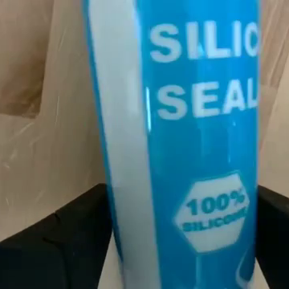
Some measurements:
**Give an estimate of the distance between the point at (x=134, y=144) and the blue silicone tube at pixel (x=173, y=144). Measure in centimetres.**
Roughly 1.0 centimetres in a straight line.

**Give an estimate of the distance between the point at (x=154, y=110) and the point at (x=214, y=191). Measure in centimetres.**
Roughly 2.5 centimetres in a straight line.

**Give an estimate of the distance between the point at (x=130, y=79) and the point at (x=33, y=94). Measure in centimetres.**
Roughly 4.6 centimetres in a straight line.

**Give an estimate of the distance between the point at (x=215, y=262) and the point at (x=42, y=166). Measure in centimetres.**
Roughly 6.8 centimetres in a straight line.

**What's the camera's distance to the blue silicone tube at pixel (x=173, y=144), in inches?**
I'd estimate 2.4 inches.

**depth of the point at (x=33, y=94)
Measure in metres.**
0.091 metres or so.

